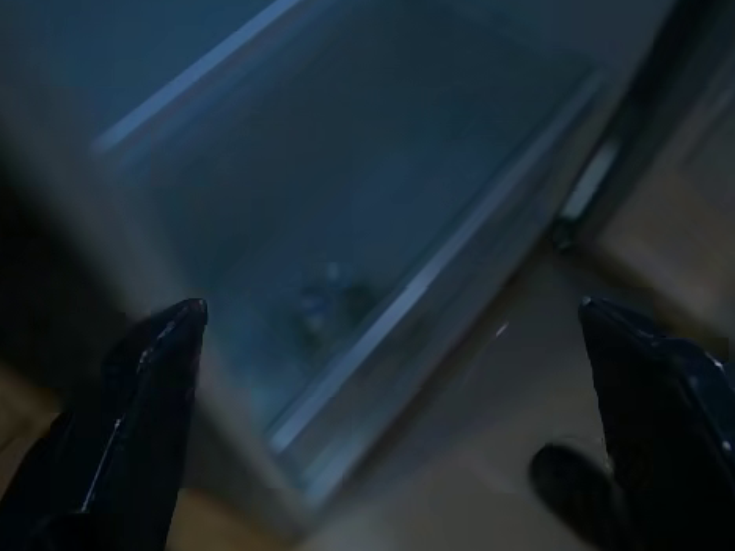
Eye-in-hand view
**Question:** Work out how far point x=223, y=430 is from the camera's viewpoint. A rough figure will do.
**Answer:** 37 cm, roughly.

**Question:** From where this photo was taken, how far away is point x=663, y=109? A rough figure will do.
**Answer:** Point x=663, y=109 sits about 58 cm away.

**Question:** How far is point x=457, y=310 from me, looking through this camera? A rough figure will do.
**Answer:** Approximately 77 cm.

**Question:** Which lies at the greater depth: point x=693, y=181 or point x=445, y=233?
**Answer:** The farther one is point x=693, y=181.

